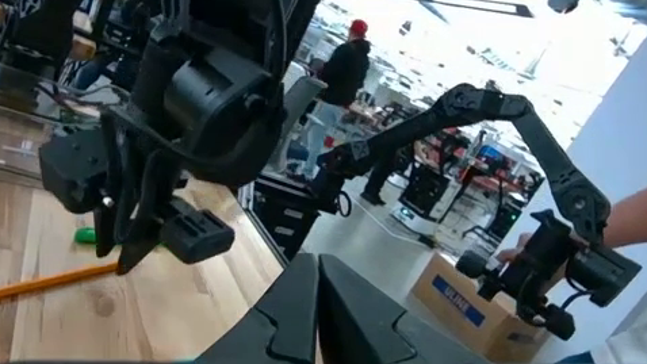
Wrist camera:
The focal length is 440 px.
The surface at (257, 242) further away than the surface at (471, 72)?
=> No.
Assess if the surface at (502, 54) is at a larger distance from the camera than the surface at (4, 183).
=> Yes.
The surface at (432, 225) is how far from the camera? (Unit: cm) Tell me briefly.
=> 465 cm or so.
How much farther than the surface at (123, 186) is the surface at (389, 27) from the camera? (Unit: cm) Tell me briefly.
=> Approximately 431 cm.
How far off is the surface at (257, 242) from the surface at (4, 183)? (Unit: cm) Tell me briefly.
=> 33 cm
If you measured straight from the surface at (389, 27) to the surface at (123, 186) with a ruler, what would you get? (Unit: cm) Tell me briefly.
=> roughly 466 cm
